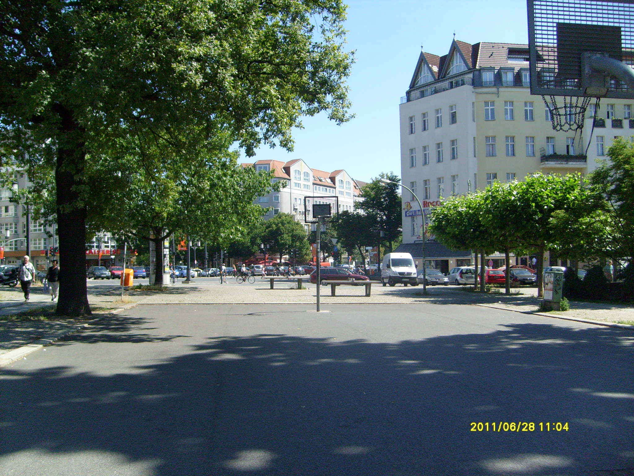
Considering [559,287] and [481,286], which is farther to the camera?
[481,286]

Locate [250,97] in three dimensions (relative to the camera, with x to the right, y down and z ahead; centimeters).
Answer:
(-157, -331, 1277)

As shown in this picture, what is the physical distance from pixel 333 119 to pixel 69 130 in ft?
22.9

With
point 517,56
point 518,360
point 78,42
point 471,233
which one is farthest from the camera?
point 517,56

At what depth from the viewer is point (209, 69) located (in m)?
11.1

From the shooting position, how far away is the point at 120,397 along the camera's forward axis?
6.28 metres

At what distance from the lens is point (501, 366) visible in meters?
7.95

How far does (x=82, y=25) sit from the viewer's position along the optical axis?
10453 mm

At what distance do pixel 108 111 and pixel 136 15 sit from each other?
1986mm

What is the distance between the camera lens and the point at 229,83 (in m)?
11.1

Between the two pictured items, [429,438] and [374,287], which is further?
[374,287]

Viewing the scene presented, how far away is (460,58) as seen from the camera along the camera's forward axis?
5319cm

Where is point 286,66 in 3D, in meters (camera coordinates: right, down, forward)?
(-0.78, -4.33, 13.70)

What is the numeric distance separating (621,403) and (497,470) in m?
2.55

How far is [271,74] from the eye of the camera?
1345 centimetres

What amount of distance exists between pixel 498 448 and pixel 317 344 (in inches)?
233

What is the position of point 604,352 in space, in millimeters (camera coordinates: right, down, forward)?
(4904, 1952, 9258)

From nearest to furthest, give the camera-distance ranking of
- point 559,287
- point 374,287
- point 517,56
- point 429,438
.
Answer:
1. point 429,438
2. point 559,287
3. point 374,287
4. point 517,56

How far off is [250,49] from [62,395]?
8.62 meters

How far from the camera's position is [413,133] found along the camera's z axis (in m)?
56.3

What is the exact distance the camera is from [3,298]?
22.4m

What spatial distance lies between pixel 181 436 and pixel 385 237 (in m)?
68.3
